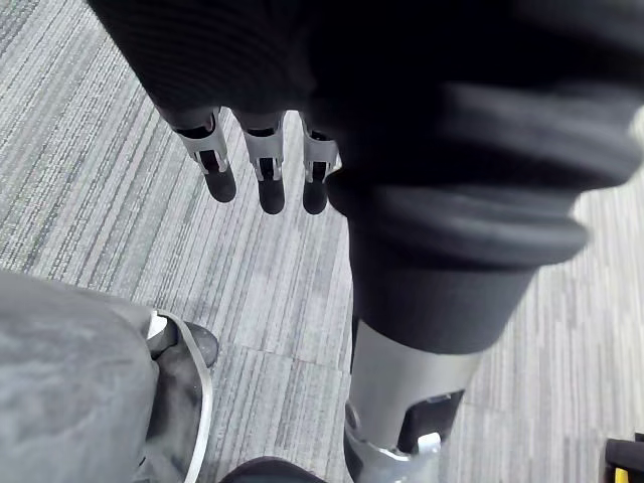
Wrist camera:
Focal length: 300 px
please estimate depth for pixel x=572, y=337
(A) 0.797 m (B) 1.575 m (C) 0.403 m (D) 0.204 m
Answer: A
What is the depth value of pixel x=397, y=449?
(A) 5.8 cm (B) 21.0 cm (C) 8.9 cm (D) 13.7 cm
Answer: C
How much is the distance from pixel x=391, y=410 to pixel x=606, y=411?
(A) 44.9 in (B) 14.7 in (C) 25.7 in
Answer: A
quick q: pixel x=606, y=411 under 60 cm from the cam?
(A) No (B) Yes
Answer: A
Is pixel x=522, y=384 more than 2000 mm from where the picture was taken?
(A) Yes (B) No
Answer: B
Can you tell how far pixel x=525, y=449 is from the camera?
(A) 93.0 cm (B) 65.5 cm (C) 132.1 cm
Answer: B
